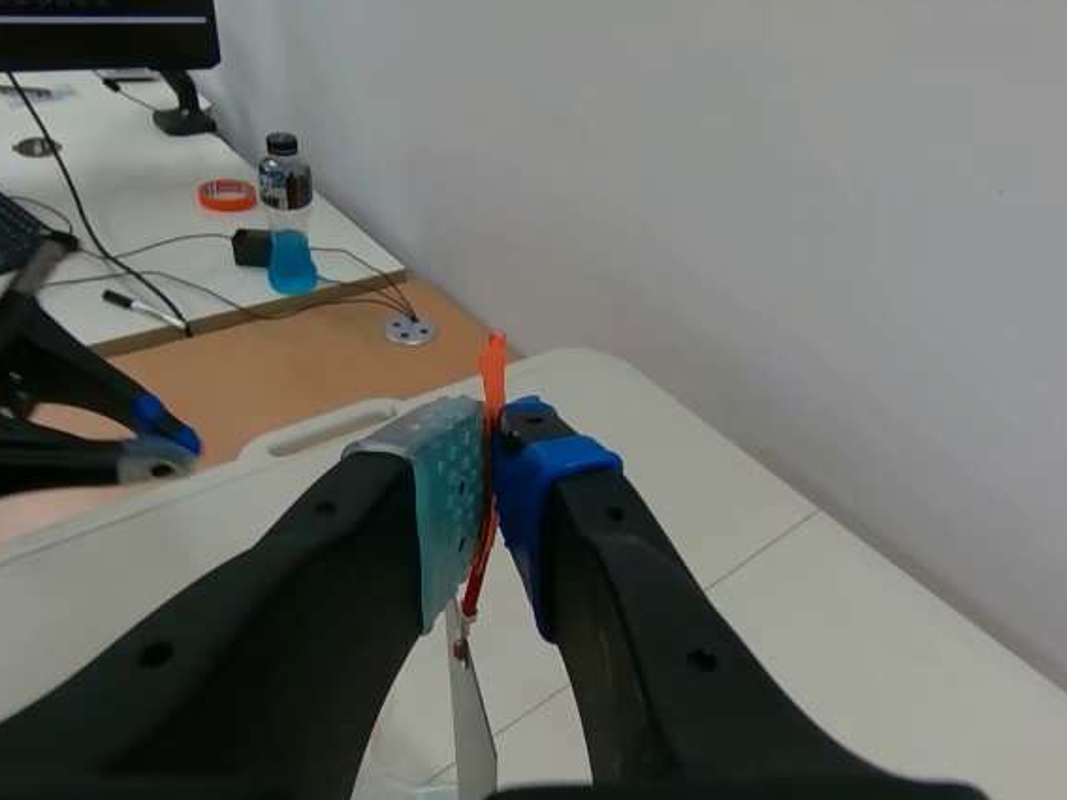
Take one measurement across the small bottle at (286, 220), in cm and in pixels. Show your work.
Real span: about 22.6 cm
Edge pixels: (282, 133), (291, 293)
Span in pixels = sqrt((291 - 282)^2 + (293 - 133)^2) = 160 px
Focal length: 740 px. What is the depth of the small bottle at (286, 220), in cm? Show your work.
Distance = focal length * real span / span in pixels = 740 * 22.6 / 160 = 104.5 cm
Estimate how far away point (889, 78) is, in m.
0.566
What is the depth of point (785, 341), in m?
0.723
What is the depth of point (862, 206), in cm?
61.8
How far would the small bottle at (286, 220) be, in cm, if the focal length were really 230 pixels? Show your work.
Distance = focal length * real span / span in pixels = 230 * 22.6 / 160 = 32.5 cm
